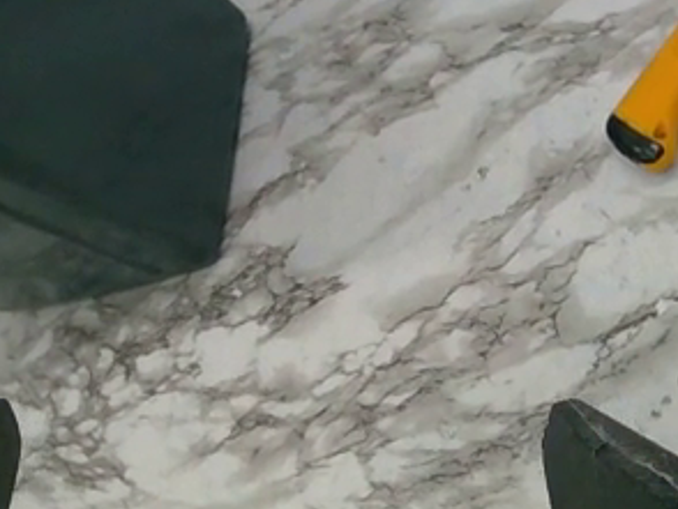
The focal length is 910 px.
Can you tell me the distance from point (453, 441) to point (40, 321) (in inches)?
15.97

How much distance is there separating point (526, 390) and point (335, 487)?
0.123m

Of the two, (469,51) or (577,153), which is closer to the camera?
(577,153)

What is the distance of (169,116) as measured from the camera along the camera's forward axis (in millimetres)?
594

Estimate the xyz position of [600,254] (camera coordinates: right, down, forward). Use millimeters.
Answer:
(129, 0, 450)

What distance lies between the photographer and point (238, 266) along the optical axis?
605 mm

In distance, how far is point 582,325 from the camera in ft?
1.448

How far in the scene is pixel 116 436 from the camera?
621 millimetres

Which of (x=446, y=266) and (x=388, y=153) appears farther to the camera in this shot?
(x=388, y=153)

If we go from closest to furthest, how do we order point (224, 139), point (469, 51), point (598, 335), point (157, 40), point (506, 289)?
point (598, 335), point (506, 289), point (469, 51), point (157, 40), point (224, 139)

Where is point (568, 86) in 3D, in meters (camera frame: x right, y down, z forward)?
(0.124, -0.090, 0.498)

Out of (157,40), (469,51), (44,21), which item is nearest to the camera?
(44,21)

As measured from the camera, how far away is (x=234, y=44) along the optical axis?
0.668 meters

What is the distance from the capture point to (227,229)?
0.627 meters

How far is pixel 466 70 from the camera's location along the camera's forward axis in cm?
54.7

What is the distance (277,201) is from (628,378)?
0.273m

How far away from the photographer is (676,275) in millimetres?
422

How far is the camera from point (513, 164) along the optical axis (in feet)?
1.645

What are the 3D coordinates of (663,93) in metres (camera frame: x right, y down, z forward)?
(0.153, -0.076, 0.436)

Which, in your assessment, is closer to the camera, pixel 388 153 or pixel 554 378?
pixel 554 378

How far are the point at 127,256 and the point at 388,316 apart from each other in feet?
0.619

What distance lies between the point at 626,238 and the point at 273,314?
22.5 cm

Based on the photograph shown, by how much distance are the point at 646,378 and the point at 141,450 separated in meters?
0.339
